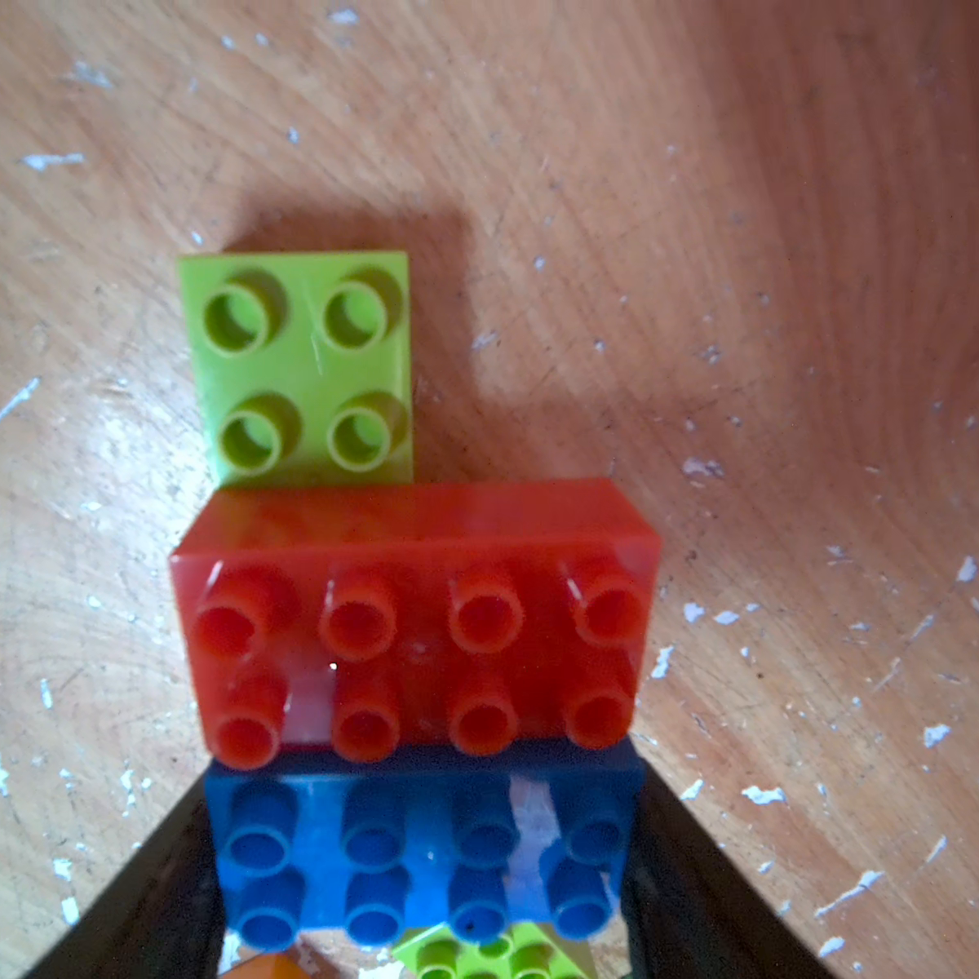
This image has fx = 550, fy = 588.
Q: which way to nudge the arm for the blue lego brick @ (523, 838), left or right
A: right
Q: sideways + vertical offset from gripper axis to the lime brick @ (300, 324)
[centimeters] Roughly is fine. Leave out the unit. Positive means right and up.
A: [-2, 7]
